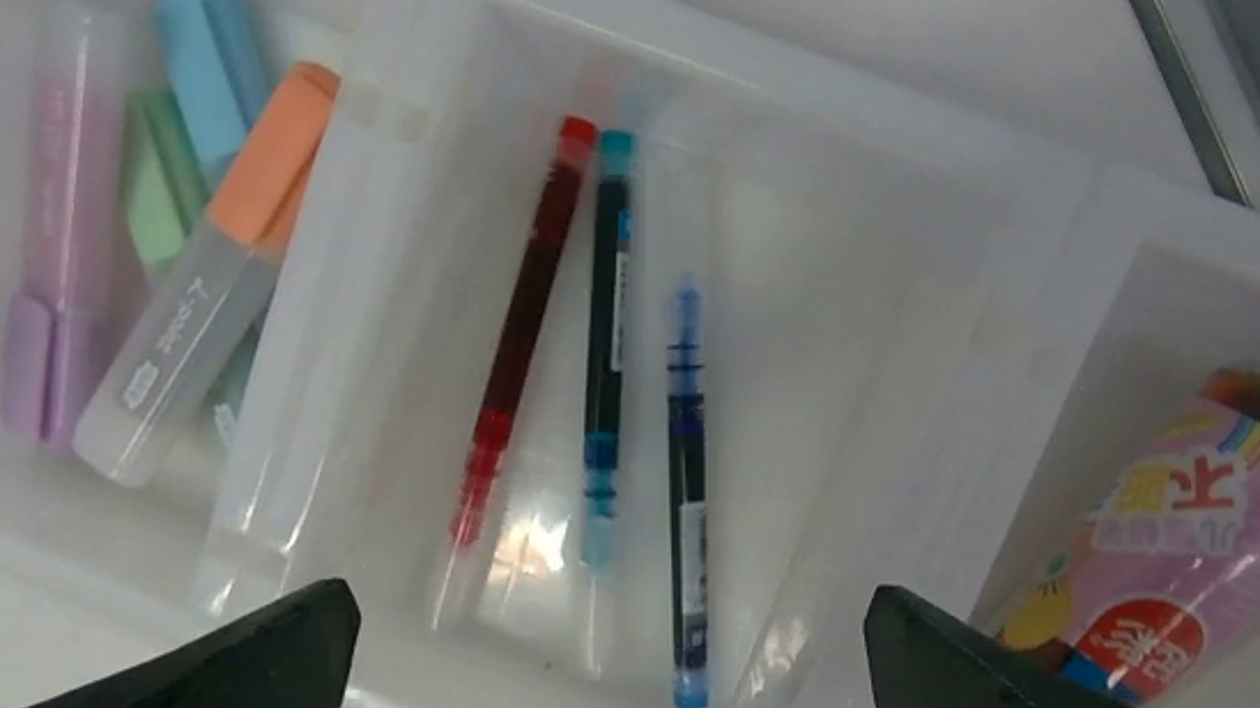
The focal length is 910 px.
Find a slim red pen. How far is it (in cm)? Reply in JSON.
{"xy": [518, 336], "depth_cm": 23.6}
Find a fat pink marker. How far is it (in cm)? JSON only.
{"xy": [70, 221], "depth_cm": 22.9}
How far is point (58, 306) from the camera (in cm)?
23.5
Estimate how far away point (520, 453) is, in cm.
24.7
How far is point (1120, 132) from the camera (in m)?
0.221
